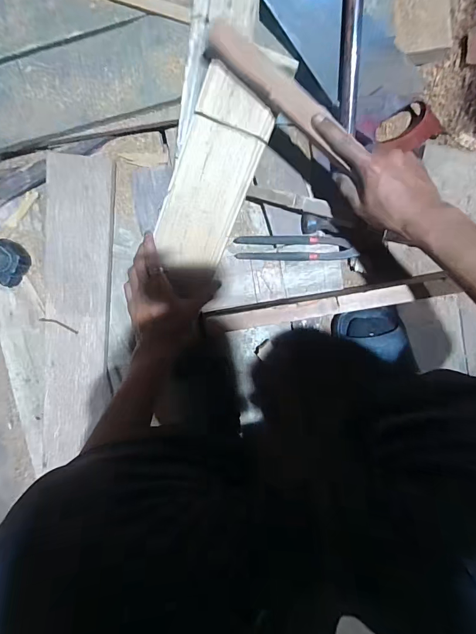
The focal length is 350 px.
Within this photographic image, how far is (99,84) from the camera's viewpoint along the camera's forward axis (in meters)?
0.520

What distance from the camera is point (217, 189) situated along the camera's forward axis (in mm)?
487

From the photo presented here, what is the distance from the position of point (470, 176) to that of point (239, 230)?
13.90 inches

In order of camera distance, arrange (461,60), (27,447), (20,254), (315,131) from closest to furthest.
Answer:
(315,131)
(461,60)
(20,254)
(27,447)

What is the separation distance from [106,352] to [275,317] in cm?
32.4

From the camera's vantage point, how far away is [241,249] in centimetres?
59.3

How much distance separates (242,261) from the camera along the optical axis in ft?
1.901

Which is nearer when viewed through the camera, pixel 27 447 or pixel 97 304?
pixel 97 304

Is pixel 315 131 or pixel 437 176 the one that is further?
pixel 437 176

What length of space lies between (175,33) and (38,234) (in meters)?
0.390

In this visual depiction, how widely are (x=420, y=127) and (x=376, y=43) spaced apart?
130 mm

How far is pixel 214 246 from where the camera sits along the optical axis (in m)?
0.509

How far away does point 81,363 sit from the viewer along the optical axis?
2.025 ft

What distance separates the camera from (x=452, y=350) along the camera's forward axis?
1.971 feet

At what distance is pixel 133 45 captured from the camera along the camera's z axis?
1.673 ft

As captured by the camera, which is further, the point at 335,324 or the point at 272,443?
the point at 272,443

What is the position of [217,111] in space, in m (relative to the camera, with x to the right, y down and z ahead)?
(-0.027, -0.271, 0.462)

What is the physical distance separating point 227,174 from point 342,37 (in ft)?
0.774

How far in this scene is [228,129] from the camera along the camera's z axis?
46.6 centimetres

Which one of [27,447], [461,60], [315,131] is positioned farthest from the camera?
[27,447]

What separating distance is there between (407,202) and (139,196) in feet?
1.345

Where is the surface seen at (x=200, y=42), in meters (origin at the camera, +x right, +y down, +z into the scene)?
(-0.050, -0.364, 0.464)

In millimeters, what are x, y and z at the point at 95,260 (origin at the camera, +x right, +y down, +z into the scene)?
(-241, -95, 590)
